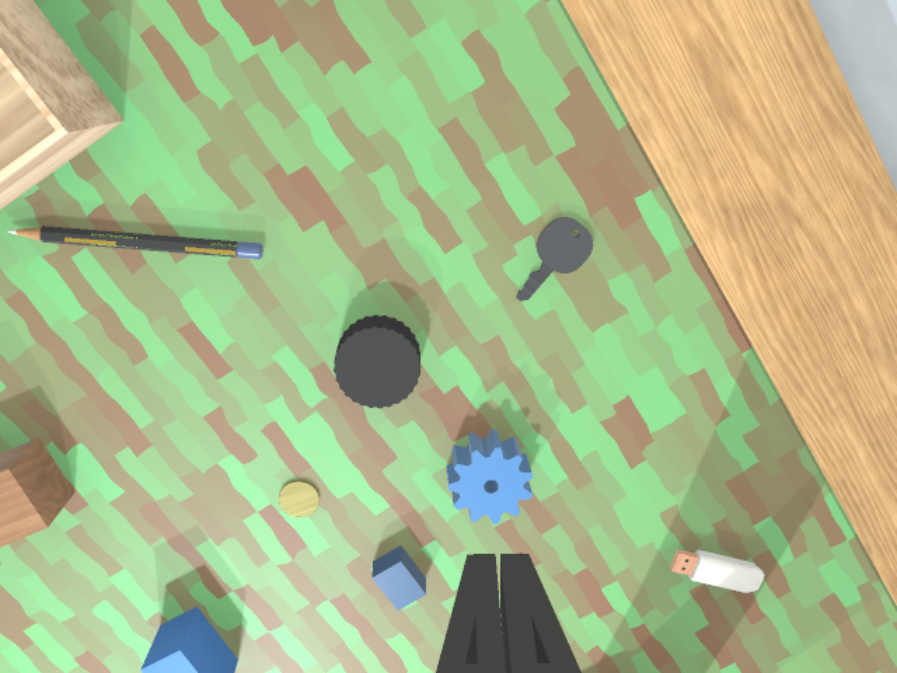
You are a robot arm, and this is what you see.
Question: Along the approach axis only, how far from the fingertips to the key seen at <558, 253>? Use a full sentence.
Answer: Along where the gripper points, the separation between its tips and the key seen at <558, 253> is 28.4cm.

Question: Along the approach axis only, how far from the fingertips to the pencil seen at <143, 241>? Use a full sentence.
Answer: Along where the gripper points, the separation between its tips and the pencil seen at <143, 241> is 27.0cm.

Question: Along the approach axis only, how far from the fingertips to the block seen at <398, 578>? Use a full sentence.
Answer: Along where the gripper points, the separation between its tips and the block seen at <398, 578> is 26.3cm.

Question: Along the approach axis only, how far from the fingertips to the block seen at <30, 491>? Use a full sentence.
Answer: Along where the gripper points, the separation between its tips and the block seen at <30, 491> is 24.0cm.

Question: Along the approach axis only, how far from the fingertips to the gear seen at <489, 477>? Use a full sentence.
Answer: Along where the gripper points, the separation between its tips and the gear seen at <489, 477> is 26.1cm.

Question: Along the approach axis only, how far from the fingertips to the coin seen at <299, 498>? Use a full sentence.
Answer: Along where the gripper points, the separation between its tips and the coin seen at <299, 498> is 27.5cm.

